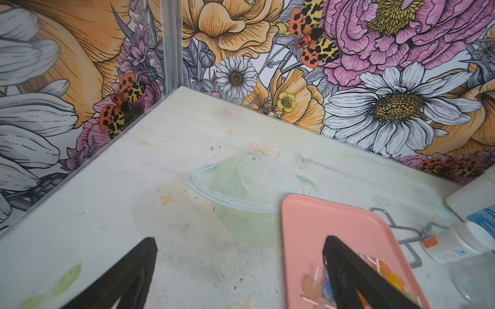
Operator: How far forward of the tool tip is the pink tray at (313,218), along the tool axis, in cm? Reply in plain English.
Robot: Close to 17.3 centimeters.
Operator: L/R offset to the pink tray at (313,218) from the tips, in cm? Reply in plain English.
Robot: It comes to 13.3 centimeters to the right.
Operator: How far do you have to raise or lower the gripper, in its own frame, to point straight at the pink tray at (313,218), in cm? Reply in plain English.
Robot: Shift 16.6 centimeters down.
